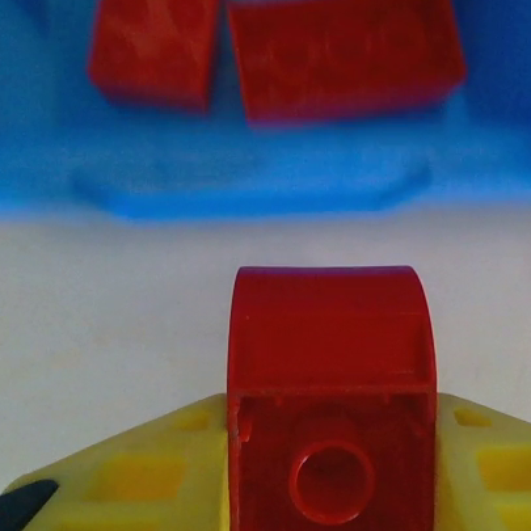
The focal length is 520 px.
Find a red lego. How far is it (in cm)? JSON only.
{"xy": [333, 383], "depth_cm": 7.6}
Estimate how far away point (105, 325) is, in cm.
15.5
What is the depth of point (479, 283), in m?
0.169
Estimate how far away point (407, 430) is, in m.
0.077
